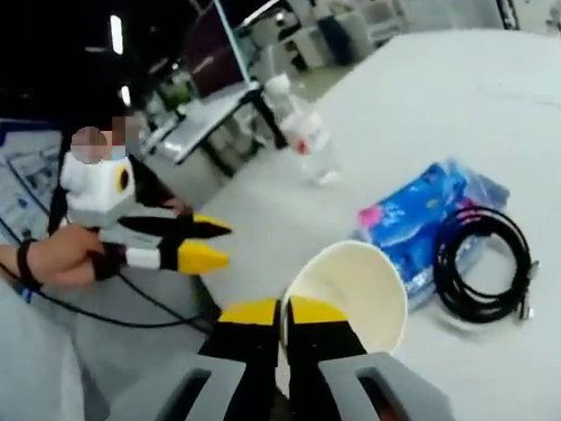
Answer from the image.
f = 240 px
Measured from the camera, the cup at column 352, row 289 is 13.2 cm away.
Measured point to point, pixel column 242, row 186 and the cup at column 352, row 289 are 40.6 cm apart.
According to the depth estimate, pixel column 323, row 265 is 12.2 cm from the camera.
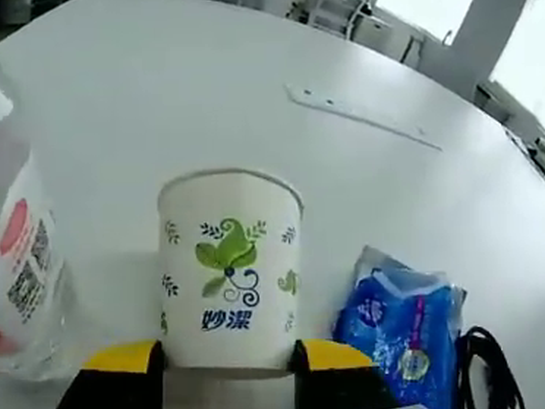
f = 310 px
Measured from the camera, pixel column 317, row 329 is 17.2 cm away.
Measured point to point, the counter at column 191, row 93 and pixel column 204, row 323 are 27.9 cm apart.
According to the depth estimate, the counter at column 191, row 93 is 30.8 cm from the camera.
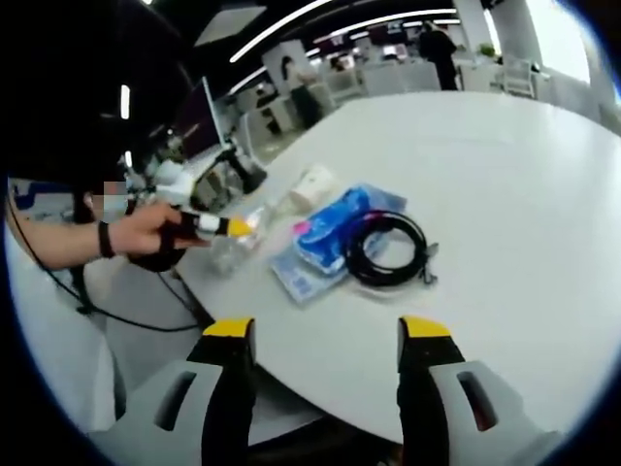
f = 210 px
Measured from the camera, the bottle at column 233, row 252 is 39.9 cm away.
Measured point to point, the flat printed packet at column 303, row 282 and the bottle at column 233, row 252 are 20.8 cm apart.
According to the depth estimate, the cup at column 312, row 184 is 36.6 cm from the camera.
